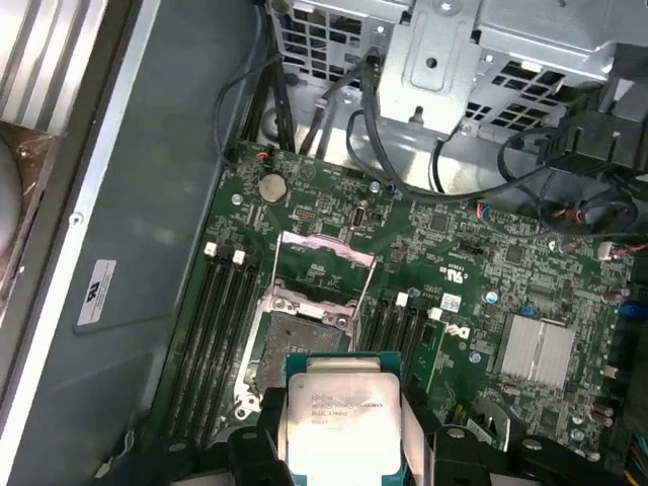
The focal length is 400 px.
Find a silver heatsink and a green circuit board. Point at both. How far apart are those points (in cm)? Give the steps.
Silver heatsink: at (534, 353), depth ≈ 27.1 cm
Green circuit board: at (439, 257), depth ≈ 28.8 cm
Difference in the image plane ≈ 8.8 cm
Depth difference = 28.8 − 27.1 = 1.7 cm
Straight-line distance = √(difference in the image plane² + depth difference²) = √(8.8² + 1.7²) = 9.0 cm
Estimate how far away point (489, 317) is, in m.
0.284
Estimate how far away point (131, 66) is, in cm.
14.7
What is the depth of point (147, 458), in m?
0.099
